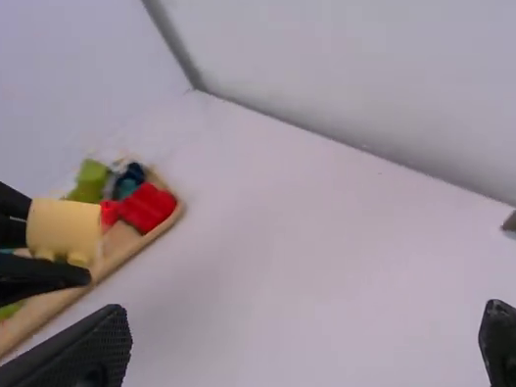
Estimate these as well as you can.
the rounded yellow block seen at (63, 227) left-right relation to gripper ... Left.
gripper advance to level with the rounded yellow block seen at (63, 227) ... 11 centimetres.
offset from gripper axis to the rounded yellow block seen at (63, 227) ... Left 13 centimetres, down 4 centimetres.
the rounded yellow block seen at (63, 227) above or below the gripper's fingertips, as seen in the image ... Above.
